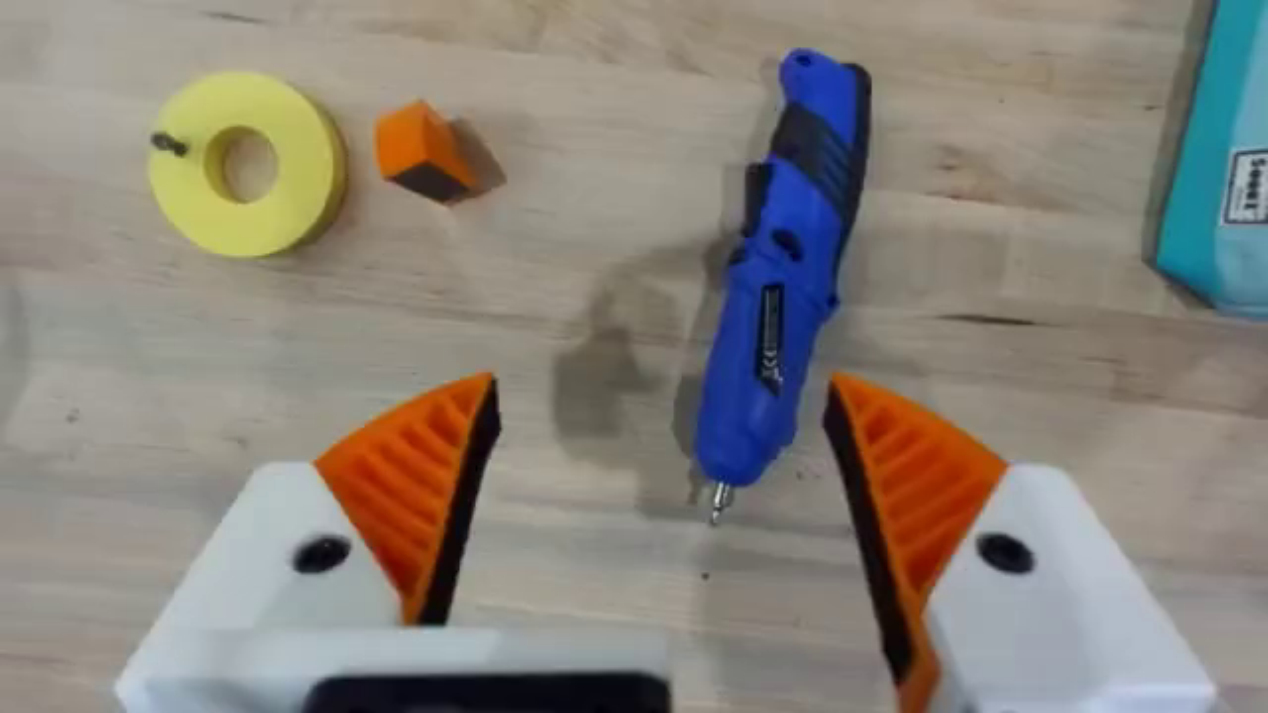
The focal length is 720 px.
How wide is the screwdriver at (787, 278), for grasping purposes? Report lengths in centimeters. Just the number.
5.3
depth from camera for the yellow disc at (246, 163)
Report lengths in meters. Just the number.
0.361
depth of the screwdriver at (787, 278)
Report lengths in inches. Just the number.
12.9
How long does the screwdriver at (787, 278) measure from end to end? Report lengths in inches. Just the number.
7.8
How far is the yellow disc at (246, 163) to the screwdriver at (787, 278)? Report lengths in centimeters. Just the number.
27.2
